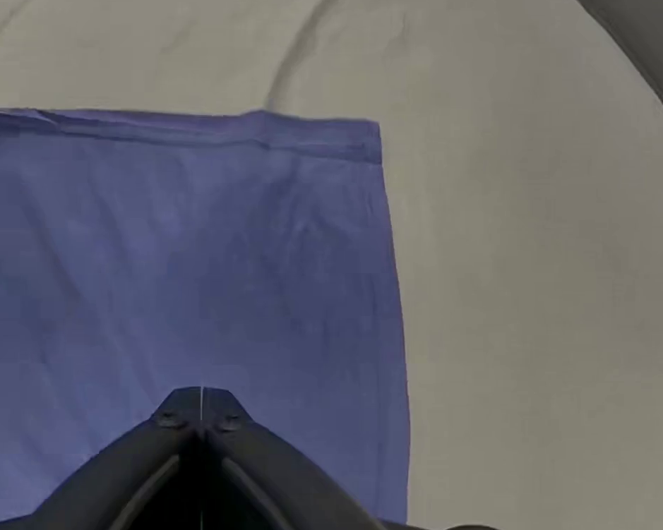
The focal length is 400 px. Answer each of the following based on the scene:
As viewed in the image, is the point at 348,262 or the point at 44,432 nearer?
the point at 44,432

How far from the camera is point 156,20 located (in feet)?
1.077

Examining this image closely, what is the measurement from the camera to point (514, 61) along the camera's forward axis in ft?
1.325

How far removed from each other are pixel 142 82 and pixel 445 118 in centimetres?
26.0

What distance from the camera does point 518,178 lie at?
31.5 cm

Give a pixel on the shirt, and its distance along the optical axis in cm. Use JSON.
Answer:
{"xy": [79, 288], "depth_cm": 20.4}

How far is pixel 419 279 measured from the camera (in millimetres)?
256

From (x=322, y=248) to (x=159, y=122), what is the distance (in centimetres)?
15.5

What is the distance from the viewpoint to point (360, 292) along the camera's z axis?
0.244 m

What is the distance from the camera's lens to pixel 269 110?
0.959 ft

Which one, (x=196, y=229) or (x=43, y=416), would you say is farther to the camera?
(x=196, y=229)

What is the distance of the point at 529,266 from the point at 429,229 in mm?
83

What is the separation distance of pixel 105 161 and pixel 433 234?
0.770 feet

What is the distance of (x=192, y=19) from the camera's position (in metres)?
0.336

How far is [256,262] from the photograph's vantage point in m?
0.238

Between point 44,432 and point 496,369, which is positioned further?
point 496,369

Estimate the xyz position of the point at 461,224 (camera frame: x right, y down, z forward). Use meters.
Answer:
(0.093, -0.027, 0.282)

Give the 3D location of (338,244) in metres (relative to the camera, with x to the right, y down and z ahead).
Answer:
(0.005, -0.013, 0.255)
